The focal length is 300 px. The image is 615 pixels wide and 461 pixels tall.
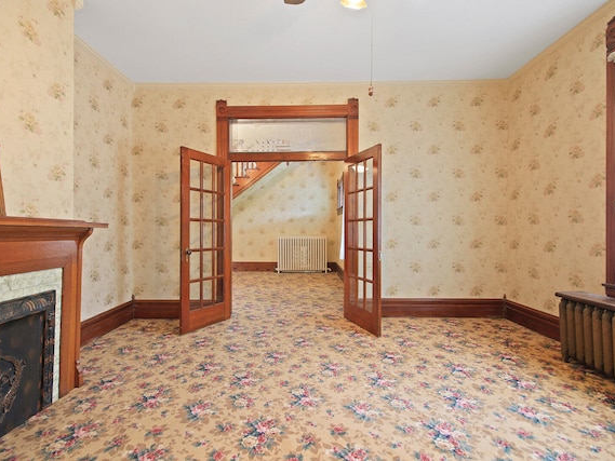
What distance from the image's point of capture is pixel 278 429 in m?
1.61

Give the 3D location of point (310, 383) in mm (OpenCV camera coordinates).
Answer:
(20, 1055, 2091)

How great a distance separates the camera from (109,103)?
10.5 feet

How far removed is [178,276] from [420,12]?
11.7 ft

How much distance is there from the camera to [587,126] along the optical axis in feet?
8.77

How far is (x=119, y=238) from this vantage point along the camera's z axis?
3.38 m

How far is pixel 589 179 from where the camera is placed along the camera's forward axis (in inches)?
105

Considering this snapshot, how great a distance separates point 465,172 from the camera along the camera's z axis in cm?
368

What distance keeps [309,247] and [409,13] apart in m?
5.27

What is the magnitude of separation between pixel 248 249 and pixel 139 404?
18.5 ft

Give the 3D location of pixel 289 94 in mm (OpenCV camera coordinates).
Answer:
(-224, -1640, 3657)

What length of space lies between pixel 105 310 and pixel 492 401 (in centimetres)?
347

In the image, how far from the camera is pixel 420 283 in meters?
3.71

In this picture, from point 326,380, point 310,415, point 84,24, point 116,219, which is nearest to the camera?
point 310,415

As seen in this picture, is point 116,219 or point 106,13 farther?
point 116,219

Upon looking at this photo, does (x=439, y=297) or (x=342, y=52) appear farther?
(x=439, y=297)

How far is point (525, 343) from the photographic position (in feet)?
9.37

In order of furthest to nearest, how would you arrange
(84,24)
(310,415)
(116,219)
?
1. (116,219)
2. (84,24)
3. (310,415)

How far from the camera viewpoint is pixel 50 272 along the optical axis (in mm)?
1786

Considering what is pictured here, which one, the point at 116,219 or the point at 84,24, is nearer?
the point at 84,24

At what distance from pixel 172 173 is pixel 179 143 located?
0.38 metres

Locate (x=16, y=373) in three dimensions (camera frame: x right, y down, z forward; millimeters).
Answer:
(-1548, 759, 1576)

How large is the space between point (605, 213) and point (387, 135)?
2.10m
